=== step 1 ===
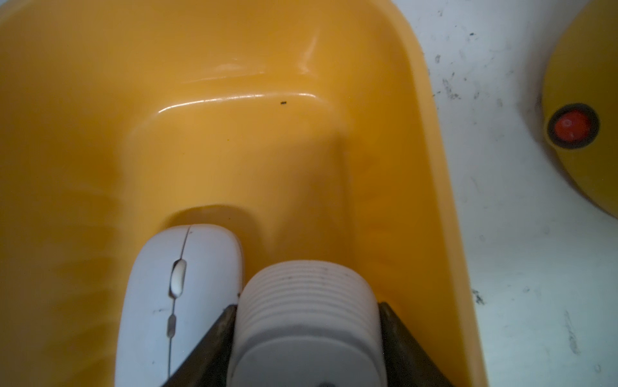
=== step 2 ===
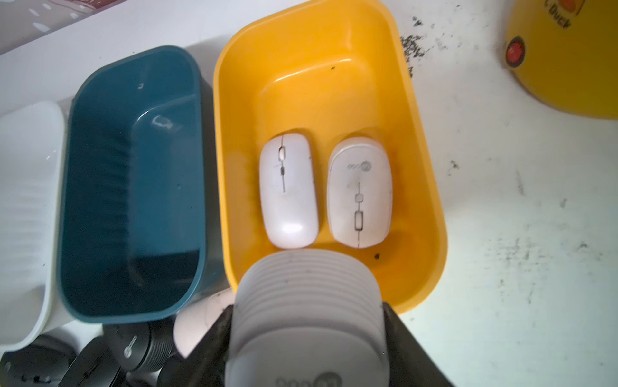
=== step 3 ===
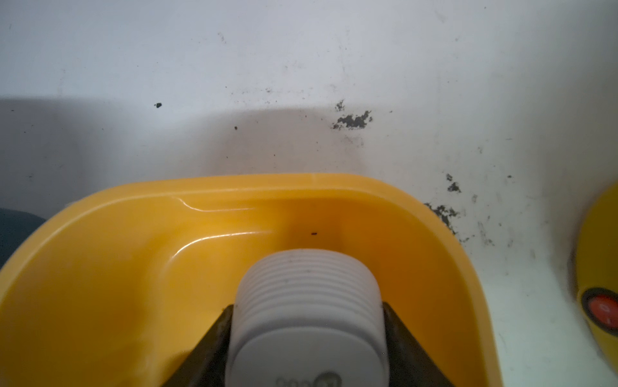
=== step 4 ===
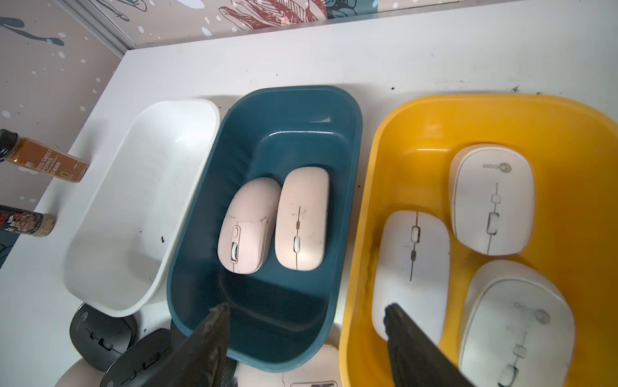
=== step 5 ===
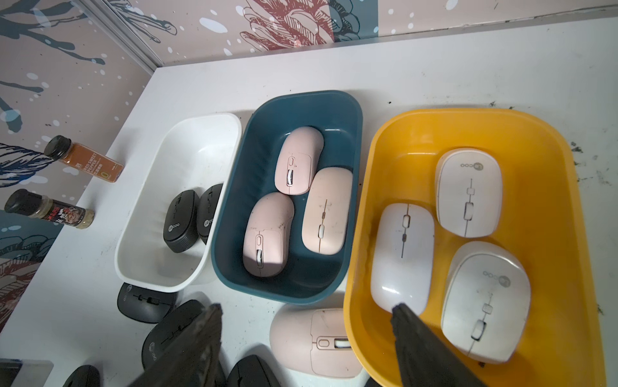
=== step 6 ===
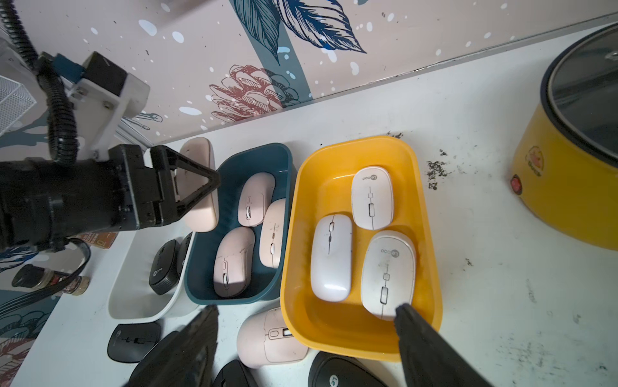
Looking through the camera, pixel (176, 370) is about 6.7 cm away.
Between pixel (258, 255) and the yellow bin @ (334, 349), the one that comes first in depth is the yellow bin @ (334, 349).
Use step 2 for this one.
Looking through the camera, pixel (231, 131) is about 20.6 cm away.
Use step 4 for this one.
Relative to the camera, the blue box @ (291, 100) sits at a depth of 25.6 cm.
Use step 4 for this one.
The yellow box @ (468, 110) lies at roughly 18.9 cm from the camera.
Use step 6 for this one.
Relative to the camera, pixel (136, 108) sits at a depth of 21.3 cm.
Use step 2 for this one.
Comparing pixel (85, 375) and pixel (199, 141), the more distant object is pixel (85, 375).
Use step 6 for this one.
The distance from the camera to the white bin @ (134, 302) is 38.1 cm.
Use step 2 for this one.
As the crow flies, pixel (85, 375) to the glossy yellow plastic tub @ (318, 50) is 41.0 cm.
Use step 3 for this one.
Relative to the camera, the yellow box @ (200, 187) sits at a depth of 7.7 cm.
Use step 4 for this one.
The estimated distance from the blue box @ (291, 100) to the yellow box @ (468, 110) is 17.7 cm.
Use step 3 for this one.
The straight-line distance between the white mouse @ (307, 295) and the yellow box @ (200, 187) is 5.0 cm.
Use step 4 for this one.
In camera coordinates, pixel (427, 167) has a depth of 23.3 cm.
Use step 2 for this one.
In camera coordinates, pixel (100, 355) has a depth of 23.9 cm.
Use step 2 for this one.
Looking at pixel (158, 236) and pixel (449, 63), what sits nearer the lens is pixel (449, 63).
